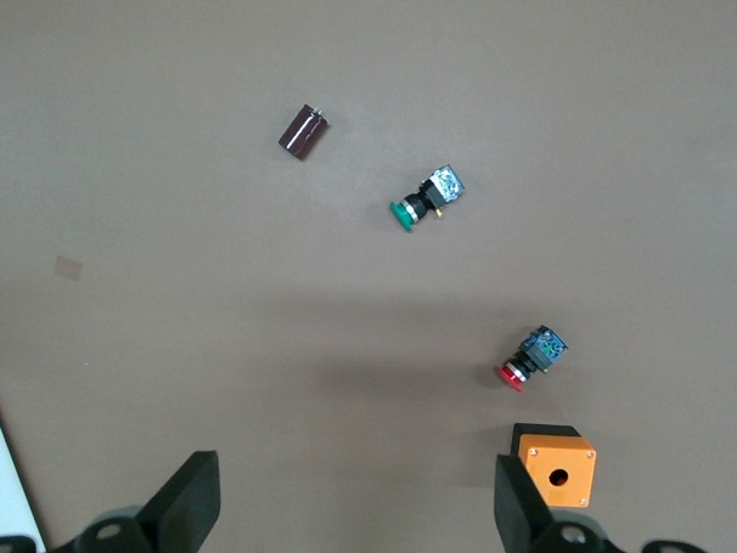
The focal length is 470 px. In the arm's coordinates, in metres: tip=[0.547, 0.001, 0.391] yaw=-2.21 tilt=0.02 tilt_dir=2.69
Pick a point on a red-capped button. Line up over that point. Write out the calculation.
Red-capped button: pixel (530, 357)
Where the gripper would land: (378, 300)
Error right in the picture ≈ 0.173 m
Error up in the picture ≈ -0.065 m
Picture right, in the arm's axes = (cos(yaw), sin(yaw)) = (cos(-2.21), sin(-2.21)) = (-0.597, -0.803)
Picture up, in the arm's axes = (-sin(yaw), cos(yaw)) = (0.803, -0.597)
Move = error right * picture right + error up * picture up = 0.173 * (-0.597, -0.803) + (-0.065) * (0.803, -0.597) = (-0.155, -0.100) m
Target = tip + move = (0.547, 0.001) + (-0.155, -0.100) = (0.392, -0.099) m
Length of the move = sqrt((-0.155)^2 + (-0.100)^2) = 0.184 m
Already lined up (within 0.02 m)? 0.184 >= 0.02, so no
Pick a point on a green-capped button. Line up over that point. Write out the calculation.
Green-capped button: pixel (425, 201)
Where the gripper would land: (378, 300)
Error right in the picture ≈ 0.052 m
Error up in the picture ≈ 0.112 m
Picture right, in the arm's axes = (cos(yaw), sin(yaw)) = (cos(-2.21), sin(-2.21)) = (-0.597, -0.803)
Picture up, in the arm's axes = (-sin(yaw), cos(yaw)) = (0.803, -0.597)
Move = error right * picture right + error up * picture up = 0.052 * (-0.597, -0.803) + 0.112 * (0.803, -0.597) = (0.059, -0.109) m
Target = tip + move = (0.547, 0.001) + (0.059, -0.109) = (0.606, -0.108) m
Length of the move = sqrt(0.059^2 + (-0.109)^2) = 0.124 m
Already lined up (within 0.02 m)? 0.124 >= 0.02, so no
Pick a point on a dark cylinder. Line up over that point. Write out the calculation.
Dark cylinder: pixel (304, 131)
Where the gripper would land: (378, 300)
Error right in the picture ≈ -0.075 m
Error up in the picture ≈ 0.188 m
Picture right, in the arm's axes = (cos(yaw), sin(yaw)) = (cos(-2.21), sin(-2.21)) = (-0.597, -0.803)
Picture up, in the arm's axes = (-sin(yaw), cos(yaw)) = (0.803, -0.597)
Move = error right * picture right + error up * picture up = -0.075 * (-0.597, -0.803) + 0.188 * (0.803, -0.597) = (0.196, -0.052) m
Target = tip + move = (0.547, 0.001) + (0.196, -0.052) = (0.743, -0.051) m
Length of the move = sqrt(0.196^2 + (-0.052)^2) = 0.203 m
Already lined up (within 0.02 m)? 0.203 >= 0.02, so no
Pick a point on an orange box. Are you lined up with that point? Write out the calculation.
Orange box: pixel (558, 466)
Where the gripper would land: (378, 300)
Error right in the picture ≈ 0.198 m
Error up in the picture ≈ -0.182 m
Picture right, in the arm's axes = (cos(yaw), sin(yaw)) = (cos(-2.21), sin(-2.21)) = (-0.597, -0.803)
Picture up, in the arm's axes = (-sin(yaw), cos(yaw)) = (0.803, -0.597)
Move = error right * picture right + error up * picture up = 0.198 * (-0.597, -0.803) + (-0.182) * (0.803, -0.597) = (-0.264, -0.050) m
Target = tip + move = (0.547, 0.001) + (-0.264, -0.050) = (0.283, -0.049) m
Length of the move = sqrt((-0.264)^2 + (-0.050)^2) = 0.269 m
Lined up (within 0.02 m)? 0.269 >= 0.02, so no
